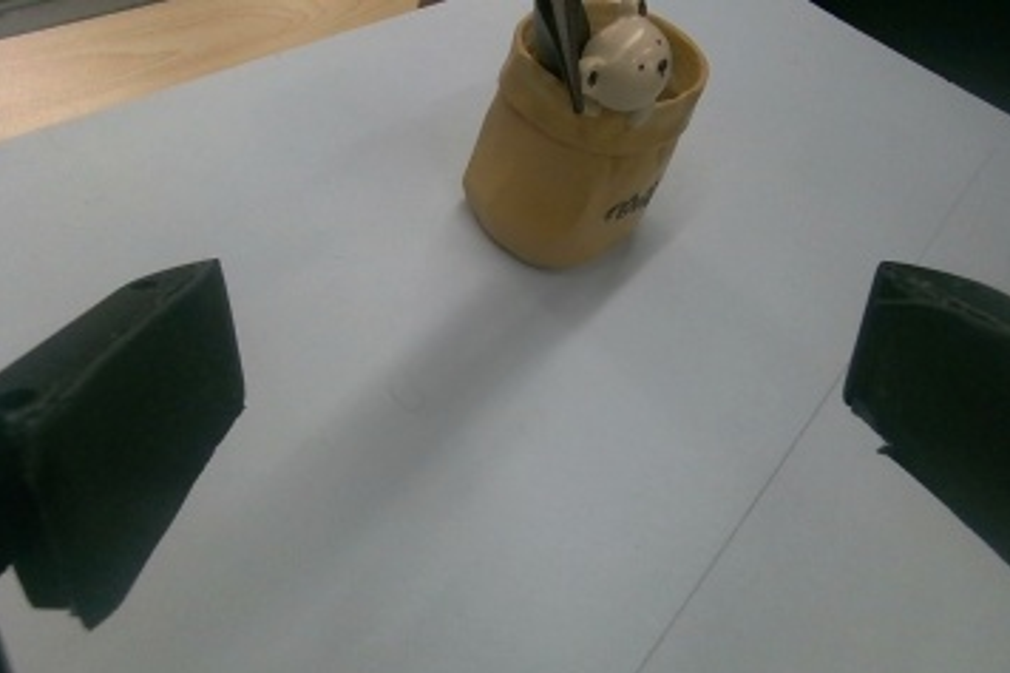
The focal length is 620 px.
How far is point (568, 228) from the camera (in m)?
0.235
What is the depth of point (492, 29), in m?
0.363
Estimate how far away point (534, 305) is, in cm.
24.7
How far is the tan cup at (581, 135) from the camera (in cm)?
23.6
